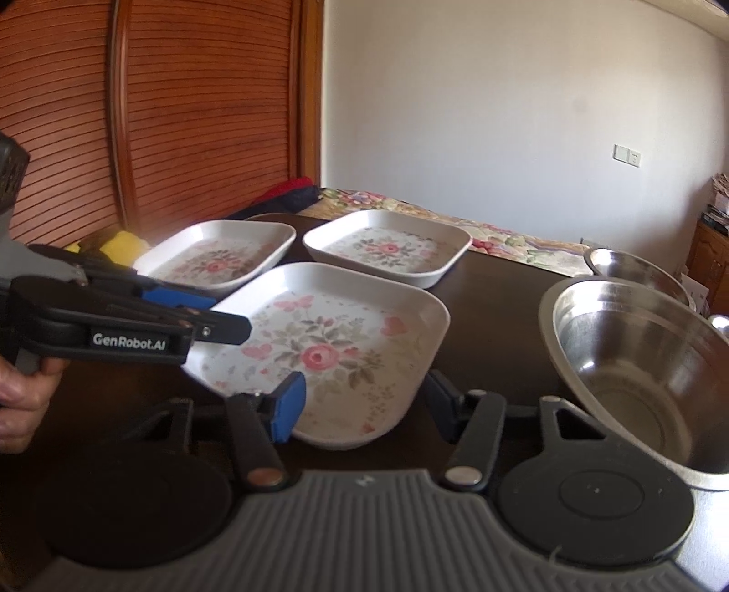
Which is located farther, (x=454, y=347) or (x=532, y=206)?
(x=532, y=206)

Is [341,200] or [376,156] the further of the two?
[376,156]

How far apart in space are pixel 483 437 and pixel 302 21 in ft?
4.423

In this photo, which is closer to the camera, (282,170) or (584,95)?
(282,170)

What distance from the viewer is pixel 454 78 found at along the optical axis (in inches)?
63.56

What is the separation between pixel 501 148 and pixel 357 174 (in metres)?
0.984

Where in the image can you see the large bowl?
(638, 369)

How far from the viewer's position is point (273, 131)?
39.52 inches

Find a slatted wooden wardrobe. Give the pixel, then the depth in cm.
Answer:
[182, 114], 66.7 cm

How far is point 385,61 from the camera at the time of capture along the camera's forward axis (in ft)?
5.606

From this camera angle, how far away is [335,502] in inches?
1.94

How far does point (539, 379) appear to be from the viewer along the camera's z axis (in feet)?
0.596

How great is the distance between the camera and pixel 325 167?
2.279 metres

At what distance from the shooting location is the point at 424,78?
1679 millimetres

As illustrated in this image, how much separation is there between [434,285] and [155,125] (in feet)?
2.565

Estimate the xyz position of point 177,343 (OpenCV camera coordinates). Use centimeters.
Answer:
(-9.4, 2.2, 14.3)

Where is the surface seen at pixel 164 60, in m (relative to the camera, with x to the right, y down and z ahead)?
(-0.501, -0.582, 0.541)

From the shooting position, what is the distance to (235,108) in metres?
0.820

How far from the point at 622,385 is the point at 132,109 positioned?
3.124 feet
